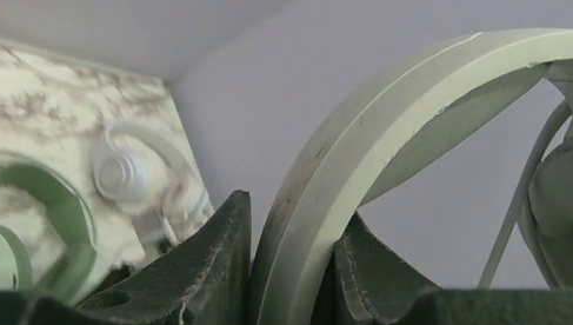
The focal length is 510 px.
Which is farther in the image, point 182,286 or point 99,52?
point 99,52

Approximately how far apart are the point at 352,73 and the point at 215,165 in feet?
1.101

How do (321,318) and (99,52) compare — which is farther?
(99,52)

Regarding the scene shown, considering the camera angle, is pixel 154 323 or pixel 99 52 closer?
pixel 154 323

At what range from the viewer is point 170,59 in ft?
3.265

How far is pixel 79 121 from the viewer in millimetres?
805

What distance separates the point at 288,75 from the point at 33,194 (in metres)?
0.489

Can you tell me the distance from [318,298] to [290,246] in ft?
0.039

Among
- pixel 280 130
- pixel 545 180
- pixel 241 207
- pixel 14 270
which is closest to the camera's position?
pixel 241 207

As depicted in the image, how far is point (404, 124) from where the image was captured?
105 millimetres

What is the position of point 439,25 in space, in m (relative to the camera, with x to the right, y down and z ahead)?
(0.259, -0.232, 0.837)

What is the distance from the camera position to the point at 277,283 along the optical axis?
107 millimetres

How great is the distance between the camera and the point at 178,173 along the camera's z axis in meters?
0.936

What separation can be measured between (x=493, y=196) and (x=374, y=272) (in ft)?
2.548

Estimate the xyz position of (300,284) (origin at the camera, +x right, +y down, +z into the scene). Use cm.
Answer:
(0.3, 2.4, 10.4)

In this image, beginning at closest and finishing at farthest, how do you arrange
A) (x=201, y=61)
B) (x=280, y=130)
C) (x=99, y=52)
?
(x=99, y=52)
(x=280, y=130)
(x=201, y=61)

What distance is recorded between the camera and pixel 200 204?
89.3 cm

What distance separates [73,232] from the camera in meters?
0.671

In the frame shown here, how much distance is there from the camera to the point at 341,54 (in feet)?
3.018

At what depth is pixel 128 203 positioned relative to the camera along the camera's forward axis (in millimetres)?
782

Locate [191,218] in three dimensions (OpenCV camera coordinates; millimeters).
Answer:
(-160, 94, 879)

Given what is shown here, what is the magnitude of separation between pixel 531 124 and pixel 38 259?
718mm

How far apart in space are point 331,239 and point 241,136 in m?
0.918
